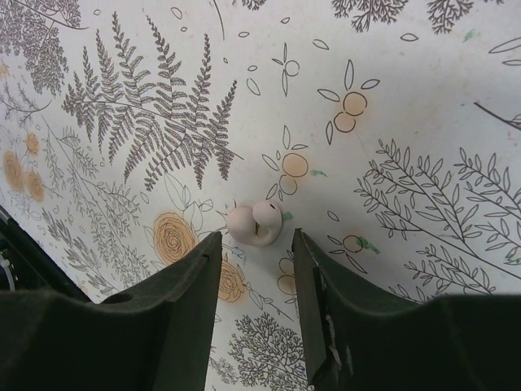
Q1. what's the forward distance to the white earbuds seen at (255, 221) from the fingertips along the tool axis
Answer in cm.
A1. 1.3 cm.

